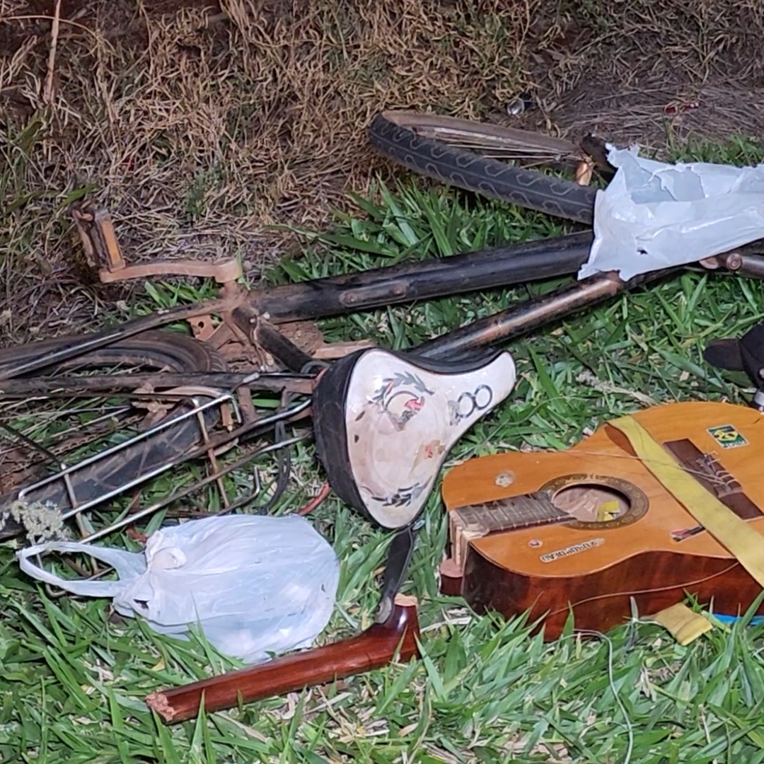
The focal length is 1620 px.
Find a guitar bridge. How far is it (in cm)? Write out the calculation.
Pixel: (710, 484)
Edge pixels: (678, 440), (744, 519)
Size in pixels = sqrt((744 - 678)^2 + (519 - 440)^2) = 103 px
True size: about 12.4 cm
Distance from the camera = focal length * true size / size in pixels = 1620 * 12.4 / 103 = 195.0 cm
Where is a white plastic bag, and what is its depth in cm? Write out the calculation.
Pixel: (219, 581)
Edge pixels: (20, 565), (336, 588)
Size in pixels = sqrt((336 - 20)^2 + (588 - 565)^2) = 317 px
True size: about 36.4 cm
Distance from the camera = focal length * true size / size in pixels = 1620 * 36.4 / 317 = 186.0 cm
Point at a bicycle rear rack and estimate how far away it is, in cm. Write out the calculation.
Pixel: (142, 479)
Edge pixels: (25, 505), (309, 402)
Size in pixels = sqrt((309 - 25)^2 + (505 - 402)^2) = 302 px
True size: about 34.4 cm
Distance from the camera = focal length * true size / size in pixels = 1620 * 34.4 / 302 = 184.5 cm
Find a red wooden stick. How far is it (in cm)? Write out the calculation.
Pixel: (297, 668)
Edge pixels: (158, 712), (419, 629)
Size in pixels = sqrt((419 - 158)^2 + (712 - 629)^2) = 274 px
True size: about 30.0 cm
Distance from the camera = focal length * true size / size in pixels = 1620 * 30.0 / 274 = 177.4 cm
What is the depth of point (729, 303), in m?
2.426
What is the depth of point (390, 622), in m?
1.810
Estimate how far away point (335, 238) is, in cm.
257.6
